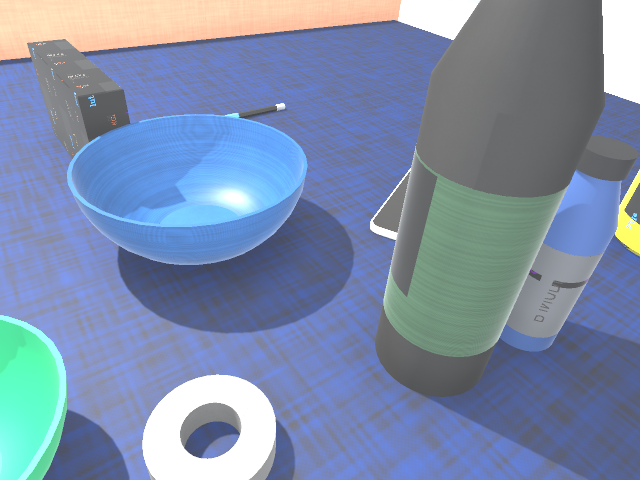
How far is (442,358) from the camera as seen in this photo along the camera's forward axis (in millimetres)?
272

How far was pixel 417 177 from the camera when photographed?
0.758 ft

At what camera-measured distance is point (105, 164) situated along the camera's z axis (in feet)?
1.304

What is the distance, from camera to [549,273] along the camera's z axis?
28.8 centimetres

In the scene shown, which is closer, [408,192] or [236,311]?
[408,192]

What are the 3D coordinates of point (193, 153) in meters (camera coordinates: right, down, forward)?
(-0.123, -0.084, 0.451)

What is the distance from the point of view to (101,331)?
12.50 inches

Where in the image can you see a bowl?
(189, 186)

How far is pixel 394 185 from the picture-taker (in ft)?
1.645

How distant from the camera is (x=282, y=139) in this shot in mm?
421

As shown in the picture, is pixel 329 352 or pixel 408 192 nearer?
pixel 408 192

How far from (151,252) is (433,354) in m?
0.199

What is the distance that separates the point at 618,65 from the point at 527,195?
2.509 metres

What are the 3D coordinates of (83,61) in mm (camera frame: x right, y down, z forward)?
(-228, -172, 445)

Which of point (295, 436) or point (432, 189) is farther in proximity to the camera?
point (295, 436)

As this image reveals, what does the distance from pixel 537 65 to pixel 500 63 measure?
0.013 meters

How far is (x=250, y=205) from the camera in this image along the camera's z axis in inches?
17.21

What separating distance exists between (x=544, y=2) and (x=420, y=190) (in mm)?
92
